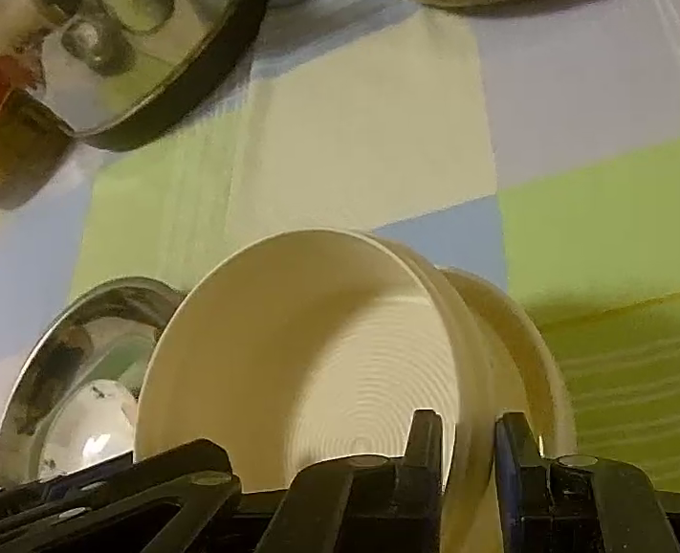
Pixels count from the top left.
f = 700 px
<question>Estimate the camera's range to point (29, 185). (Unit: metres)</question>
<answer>It's roughly 0.631 m from the lens.</answer>
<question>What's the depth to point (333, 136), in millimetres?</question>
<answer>Point (333, 136) sits about 411 mm away.</answer>
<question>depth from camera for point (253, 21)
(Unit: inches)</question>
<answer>Its depth is about 20.1 in.</answer>
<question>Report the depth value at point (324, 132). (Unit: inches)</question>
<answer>16.5 in, roughly.</answer>
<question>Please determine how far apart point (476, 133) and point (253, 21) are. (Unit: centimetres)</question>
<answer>They're about 24.5 cm apart.</answer>
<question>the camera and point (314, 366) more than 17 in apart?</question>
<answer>no</answer>
